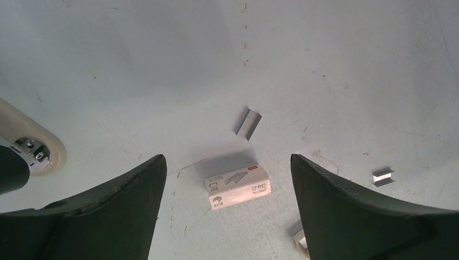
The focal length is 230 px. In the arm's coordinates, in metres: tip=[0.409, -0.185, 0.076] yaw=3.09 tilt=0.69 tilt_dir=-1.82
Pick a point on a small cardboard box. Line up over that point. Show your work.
Small cardboard box: pixel (240, 185)
Where the gripper would land: (217, 135)
Offset right in the picture ≈ 0.016 m
Offset up in the picture ≈ -0.037 m
Picture right, in the arm's axes = (cos(yaw), sin(yaw)) = (cos(3.09), sin(3.09)) = (-0.999, 0.052)
Picture up, in the arm's axes = (-sin(yaw), cos(yaw)) = (-0.052, -0.999)
Move = offset right × picture right + offset up × picture up = 0.016 × (-0.999, 0.052) + (-0.037) × (-0.052, -0.999) = (-0.014, 0.038) m
Target = tip + move = (0.409, -0.185) + (-0.014, 0.038) = (0.395, -0.147) m
Distance to move = √((-0.014)² + 0.038²) = 0.040 m
Already lined up (within 0.02 m)? 0.040 ≥ 0.02, so no
